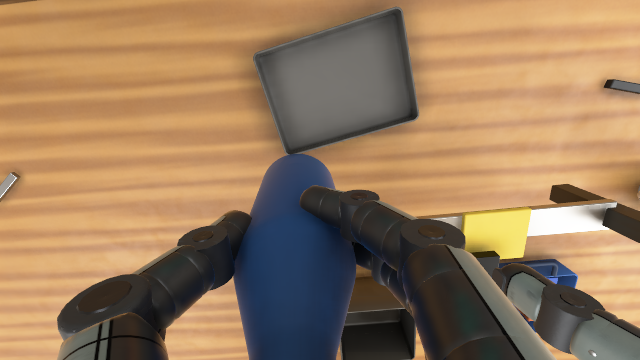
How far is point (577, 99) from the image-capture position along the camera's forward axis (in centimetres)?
42.6

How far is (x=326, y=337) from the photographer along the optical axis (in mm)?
79

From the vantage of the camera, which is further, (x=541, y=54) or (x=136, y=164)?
(x=136, y=164)

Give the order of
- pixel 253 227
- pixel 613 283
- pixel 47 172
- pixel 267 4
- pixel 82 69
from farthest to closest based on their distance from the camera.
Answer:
pixel 613 283, pixel 47 172, pixel 82 69, pixel 267 4, pixel 253 227

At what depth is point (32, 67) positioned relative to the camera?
1.343 ft

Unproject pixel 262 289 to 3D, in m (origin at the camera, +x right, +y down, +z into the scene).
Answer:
(-0.019, 0.037, 0.088)

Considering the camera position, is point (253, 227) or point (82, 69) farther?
point (82, 69)

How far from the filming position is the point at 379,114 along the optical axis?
431mm

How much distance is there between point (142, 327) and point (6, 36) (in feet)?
1.965

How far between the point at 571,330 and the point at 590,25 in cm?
51.4

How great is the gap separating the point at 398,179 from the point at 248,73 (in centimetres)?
31.0

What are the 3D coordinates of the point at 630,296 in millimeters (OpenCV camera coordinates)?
(664, 249, 559)

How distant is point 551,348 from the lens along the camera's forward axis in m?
0.609

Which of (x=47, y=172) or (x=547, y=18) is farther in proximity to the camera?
(x=47, y=172)

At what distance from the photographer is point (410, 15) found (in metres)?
0.386

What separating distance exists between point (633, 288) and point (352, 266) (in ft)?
2.651

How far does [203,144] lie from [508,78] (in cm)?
51.1

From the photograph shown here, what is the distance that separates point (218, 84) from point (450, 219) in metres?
0.394

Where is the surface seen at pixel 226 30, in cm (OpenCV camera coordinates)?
(-14.0, -22.5, 39.3)

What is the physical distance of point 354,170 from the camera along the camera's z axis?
1.527 ft

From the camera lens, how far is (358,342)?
0.538m

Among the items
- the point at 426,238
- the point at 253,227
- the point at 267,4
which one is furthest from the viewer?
the point at 267,4

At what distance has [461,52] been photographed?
1.321 feet
